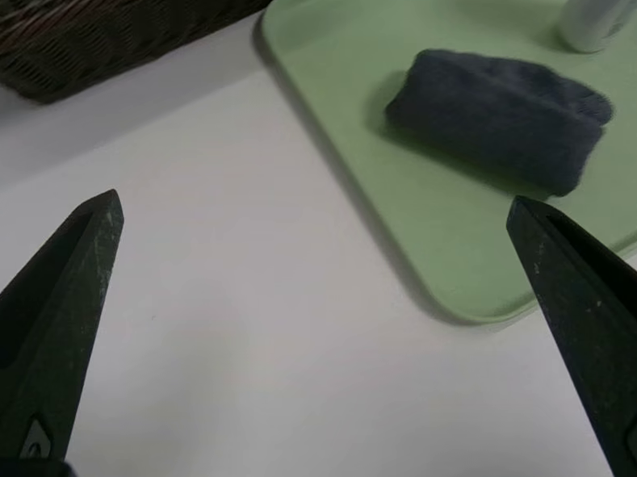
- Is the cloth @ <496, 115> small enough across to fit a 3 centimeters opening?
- No
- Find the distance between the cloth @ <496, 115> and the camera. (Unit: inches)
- Approx. 11.4 inches
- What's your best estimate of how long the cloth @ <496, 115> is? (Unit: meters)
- Approx. 0.110 meters
